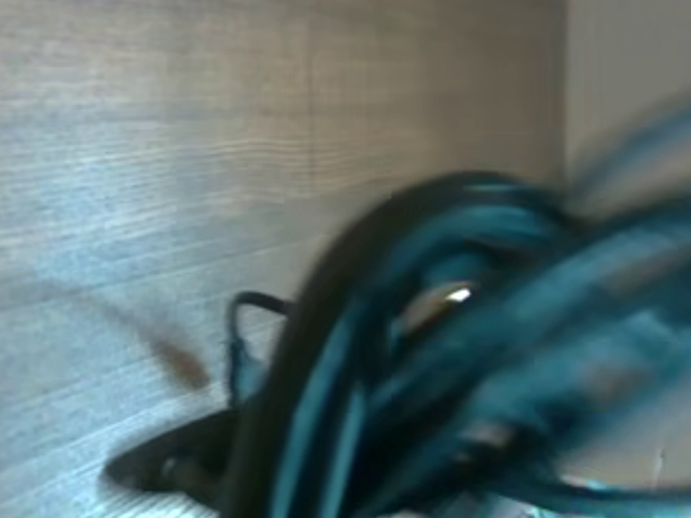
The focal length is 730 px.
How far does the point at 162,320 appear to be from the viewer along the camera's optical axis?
0.342 metres

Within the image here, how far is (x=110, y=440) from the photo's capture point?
0.317 meters

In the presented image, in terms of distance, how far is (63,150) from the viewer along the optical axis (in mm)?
291

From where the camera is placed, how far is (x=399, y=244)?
8.7 cm

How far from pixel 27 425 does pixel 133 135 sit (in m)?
0.135

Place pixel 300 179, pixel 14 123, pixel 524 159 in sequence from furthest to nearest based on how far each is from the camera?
1. pixel 524 159
2. pixel 300 179
3. pixel 14 123

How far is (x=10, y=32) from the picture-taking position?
26.8cm

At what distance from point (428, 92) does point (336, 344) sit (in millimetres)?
505

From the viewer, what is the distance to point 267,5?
39.6 cm

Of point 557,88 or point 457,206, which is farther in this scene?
point 557,88

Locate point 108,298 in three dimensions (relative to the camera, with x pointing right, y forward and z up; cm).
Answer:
(-10.6, 31.3, -1.7)

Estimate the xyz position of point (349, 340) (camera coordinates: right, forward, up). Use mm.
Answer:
(0, 76, -9)

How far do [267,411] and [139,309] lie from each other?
0.273 m

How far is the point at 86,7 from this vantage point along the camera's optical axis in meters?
0.298

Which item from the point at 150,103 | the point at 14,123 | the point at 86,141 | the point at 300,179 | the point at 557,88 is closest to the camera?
the point at 14,123

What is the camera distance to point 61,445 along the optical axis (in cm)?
29.4

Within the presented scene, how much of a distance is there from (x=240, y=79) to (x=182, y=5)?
51mm

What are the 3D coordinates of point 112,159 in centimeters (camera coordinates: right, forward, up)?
(-10.3, 31.3, 4.4)

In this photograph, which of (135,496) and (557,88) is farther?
(557,88)

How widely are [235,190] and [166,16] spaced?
0.304ft

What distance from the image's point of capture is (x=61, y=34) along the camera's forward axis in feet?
0.943

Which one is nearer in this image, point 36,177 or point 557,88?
point 36,177

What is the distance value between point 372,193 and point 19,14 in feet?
0.898
